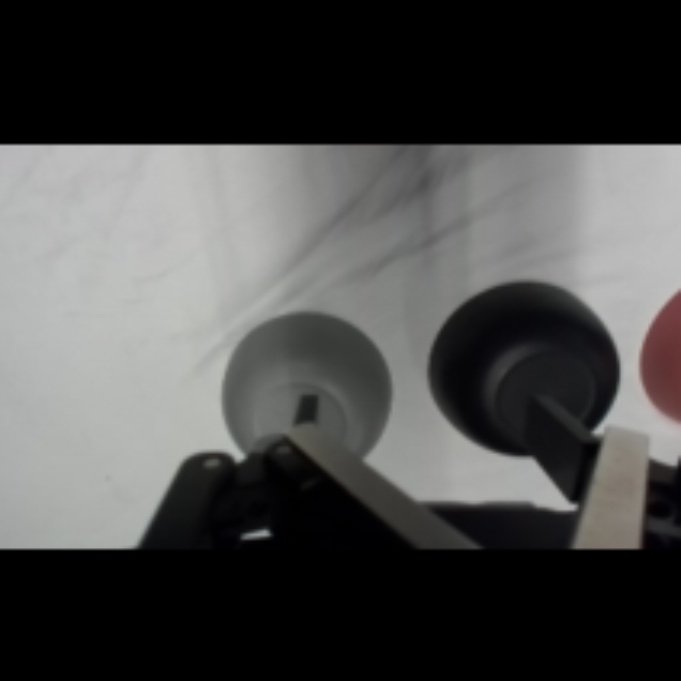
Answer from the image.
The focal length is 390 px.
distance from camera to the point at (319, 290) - 0.38 meters
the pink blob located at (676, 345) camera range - 0.36 meters
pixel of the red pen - not found
